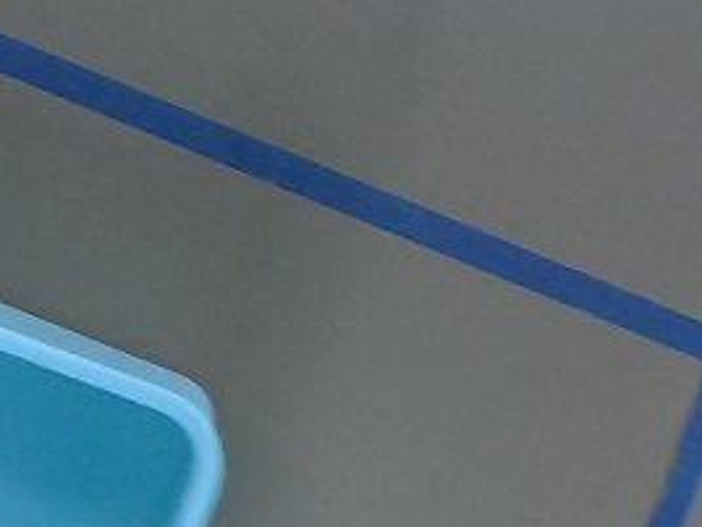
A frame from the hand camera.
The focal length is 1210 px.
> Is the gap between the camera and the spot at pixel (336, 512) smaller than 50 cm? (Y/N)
Y
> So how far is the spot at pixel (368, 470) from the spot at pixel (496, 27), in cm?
12.9 cm
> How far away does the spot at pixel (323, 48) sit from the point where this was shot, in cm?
33.8 cm
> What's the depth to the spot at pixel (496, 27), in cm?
33.9 cm
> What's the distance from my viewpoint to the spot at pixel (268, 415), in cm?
33.8 cm
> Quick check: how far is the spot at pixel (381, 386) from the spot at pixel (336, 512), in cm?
3.7 cm
